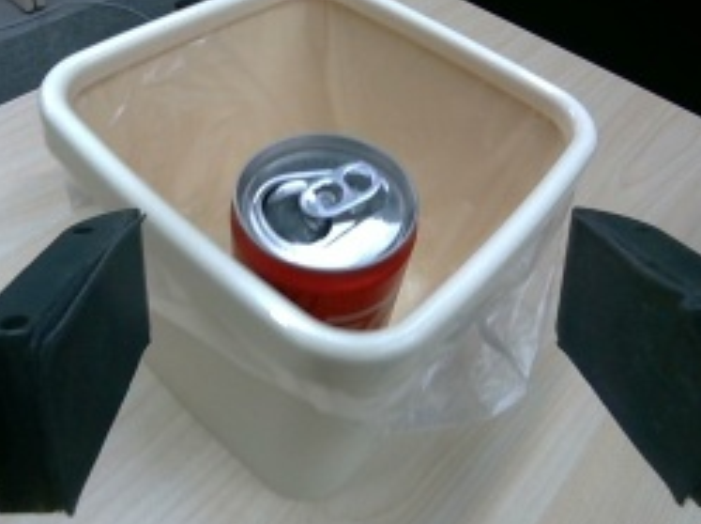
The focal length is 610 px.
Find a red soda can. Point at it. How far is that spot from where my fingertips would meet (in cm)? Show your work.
Where the fingertips would meet: at (361, 246), depth ≈ 11.4 cm
Red soda can: at (325, 209), depth ≈ 17.7 cm
Ahead = object depth - fingertip depth = 17.7 - 11.4 = 6.3 cm
Right of the fingertips ≈ -0.5 cm
Down from the fingertips ≈ -0.6 cm
Straight-line distance = √(ahead² + right² + down²) = √(6.3² + (-0.5)² + (-0.6)²) = 6.3 cm
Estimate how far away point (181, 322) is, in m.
0.198
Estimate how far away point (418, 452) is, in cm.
28.8
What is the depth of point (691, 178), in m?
0.431
